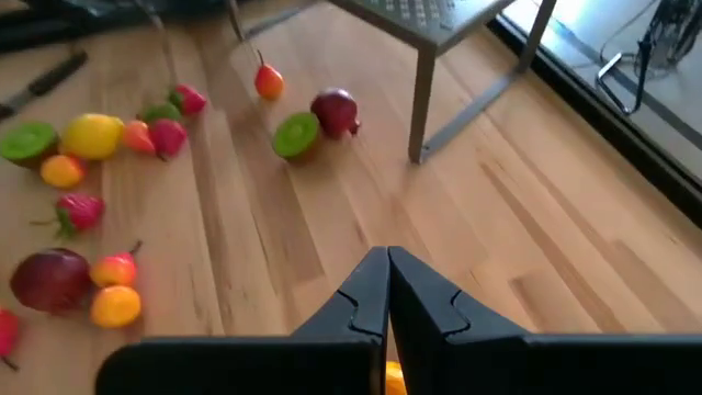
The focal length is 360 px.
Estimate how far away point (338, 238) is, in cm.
30.7
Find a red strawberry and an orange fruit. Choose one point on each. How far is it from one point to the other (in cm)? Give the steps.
Red strawberry: at (8, 318), depth ≈ 26.2 cm
Orange fruit: at (115, 311), depth ≈ 25.7 cm
Difference in the image plane ≈ 8.3 cm
Depth difference = 26.2 - 25.7 = 0.5 cm
Straight-line distance = √(difference in the image plane² + depth difference²) = √(8.3² + 0.5²) = 8.3 cm
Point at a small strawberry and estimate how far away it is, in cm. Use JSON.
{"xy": [187, 98], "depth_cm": 38.0}
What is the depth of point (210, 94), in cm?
41.3
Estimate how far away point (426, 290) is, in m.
0.074
